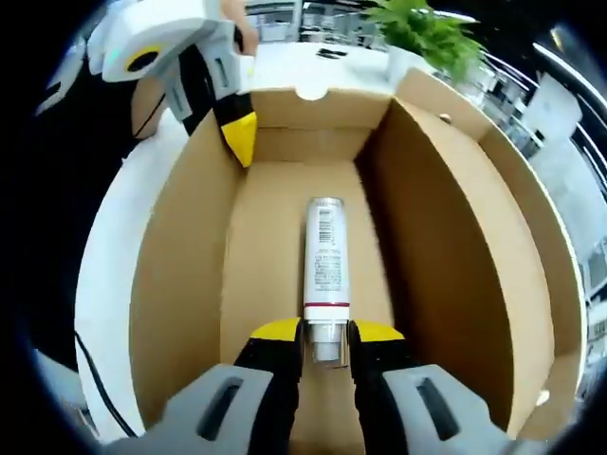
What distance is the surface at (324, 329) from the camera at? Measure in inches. 4.3 inches.
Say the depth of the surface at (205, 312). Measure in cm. 11.2 centimetres.
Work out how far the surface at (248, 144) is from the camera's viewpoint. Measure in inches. 6.0 inches.
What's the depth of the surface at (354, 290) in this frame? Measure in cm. 15.2 centimetres.
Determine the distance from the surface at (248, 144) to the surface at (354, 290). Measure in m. 0.150 metres.
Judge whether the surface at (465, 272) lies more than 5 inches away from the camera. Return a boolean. False
